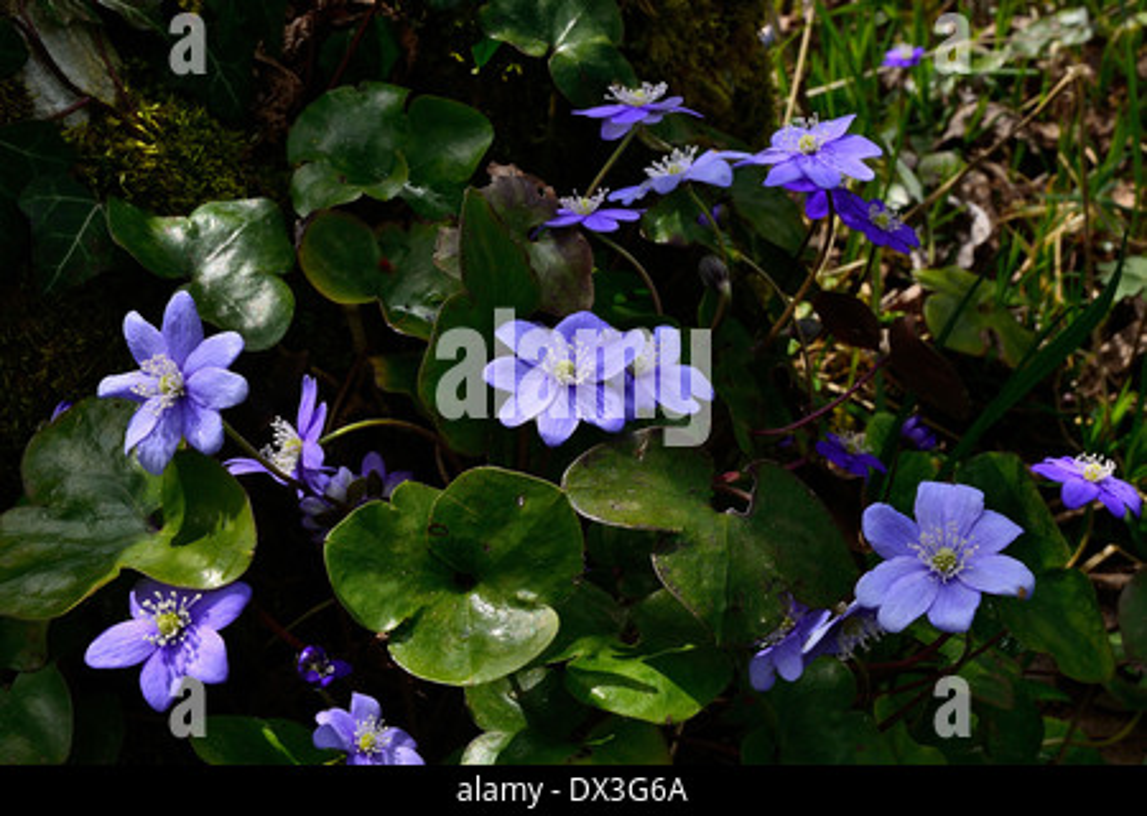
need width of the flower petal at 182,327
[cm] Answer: 0.6 cm.
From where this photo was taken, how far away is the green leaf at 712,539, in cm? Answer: 27.8 cm.
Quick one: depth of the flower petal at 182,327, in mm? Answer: 277 mm.
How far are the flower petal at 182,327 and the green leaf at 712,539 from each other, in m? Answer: 0.091 m.
